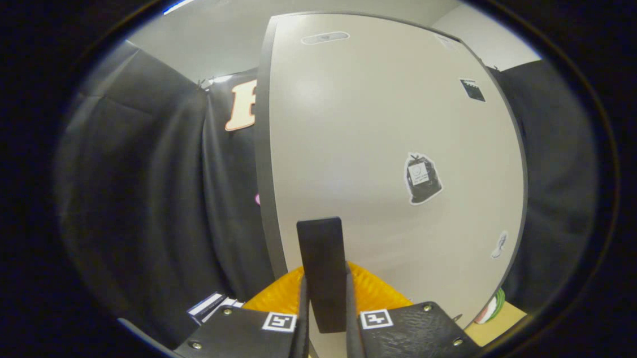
Operator: 100 cm: is pixel (206, 200) farther than that from the camera?
Robot: no
Operator: 100 cm: is pixel (204, 224) farther than that from the camera?
Robot: no
Operator: 40 cm: is pixel (212, 99) farther than that from the camera?
Robot: yes
Operator: 34 cm: is pixel (243, 200) farther than that from the camera?
Robot: yes
